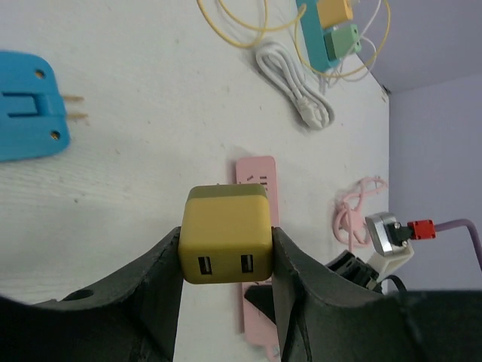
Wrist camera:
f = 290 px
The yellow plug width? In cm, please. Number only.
3.9
